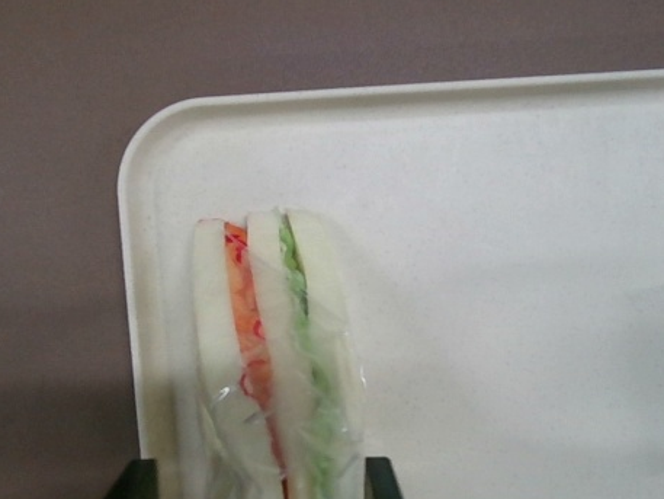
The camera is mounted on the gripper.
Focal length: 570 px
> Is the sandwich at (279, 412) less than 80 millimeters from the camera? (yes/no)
no
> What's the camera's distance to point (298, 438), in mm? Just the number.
147
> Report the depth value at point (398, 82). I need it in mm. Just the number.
230
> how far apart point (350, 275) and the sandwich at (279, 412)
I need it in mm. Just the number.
83
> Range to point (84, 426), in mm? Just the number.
222
